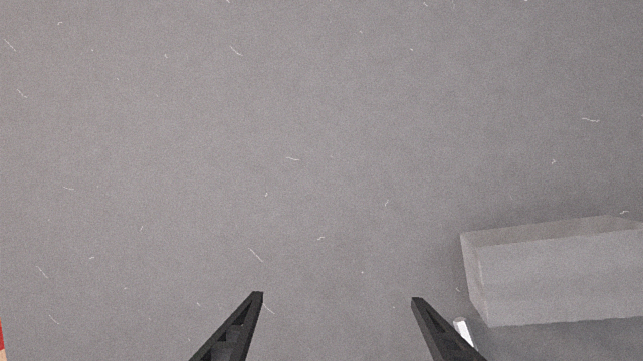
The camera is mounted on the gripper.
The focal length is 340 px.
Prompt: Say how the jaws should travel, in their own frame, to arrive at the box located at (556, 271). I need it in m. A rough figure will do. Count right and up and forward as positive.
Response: +0.10, +0.02, -0.01

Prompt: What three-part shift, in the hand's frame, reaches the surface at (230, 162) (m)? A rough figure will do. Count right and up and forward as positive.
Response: -0.06, +0.05, +0.07

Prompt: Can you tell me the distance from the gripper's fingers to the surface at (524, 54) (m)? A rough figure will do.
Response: 0.16

